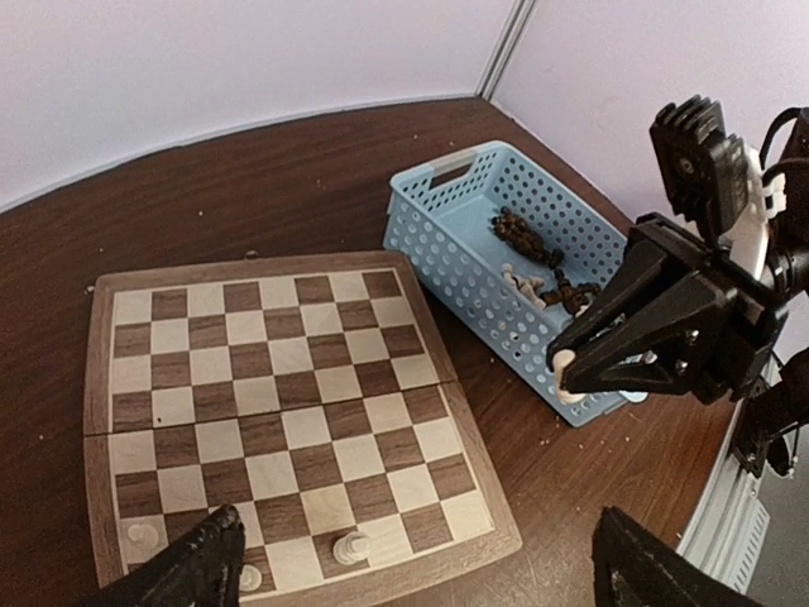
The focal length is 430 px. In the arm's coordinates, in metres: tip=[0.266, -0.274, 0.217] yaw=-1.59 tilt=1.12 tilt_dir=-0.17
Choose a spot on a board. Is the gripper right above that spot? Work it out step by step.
Board: at (287, 391)
Where the gripper would land: (333, 574)
Offset right in the picture ~ -0.045 m
Offset up in the picture ~ 0.123 m
Picture right, in the arm's axes = (cos(yaw), sin(yaw)) = (cos(-1.59), sin(-1.59)) = (-0.019, -1.000)
Picture up, in the arm's axes = (-sin(yaw), cos(yaw)) = (1.000, -0.019)
Move = offset right * picture right + offset up * picture up = -0.045 * (-0.019, -1.000) + 0.123 * (1.000, -0.019) = (0.124, 0.043) m
Target = tip + move = (0.266, -0.274) + (0.124, 0.043) = (0.390, -0.231) m
Length of the move = sqrt(0.124**2 + 0.043**2) = 0.131 m
Lined up (within 0.02 m)? 0.131 >= 0.02, so no
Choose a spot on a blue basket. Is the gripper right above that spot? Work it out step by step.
Blue basket: at (439, 226)
Where the gripper would land: (333, 574)
Offset right in the picture ~ 0.052 m
Offset up in the picture ~ 0.268 m
Picture right, in the arm's axes = (cos(yaw), sin(yaw)) = (cos(-1.59), sin(-1.59)) = (-0.019, -1.000)
Picture up, in the arm's axes = (-sin(yaw), cos(yaw)) = (1.000, -0.019)
Move = offset right * picture right + offset up * picture up = 0.052 * (-0.019, -1.000) + 0.268 * (1.000, -0.019) = (0.267, -0.057) m
Target = tip + move = (0.266, -0.274) + (0.267, -0.057) = (0.533, -0.331) m
Length of the move = sqrt(0.267**2 + (-0.057)**2) = 0.273 m
Lined up (within 0.02 m)? 0.273 >= 0.02, so no
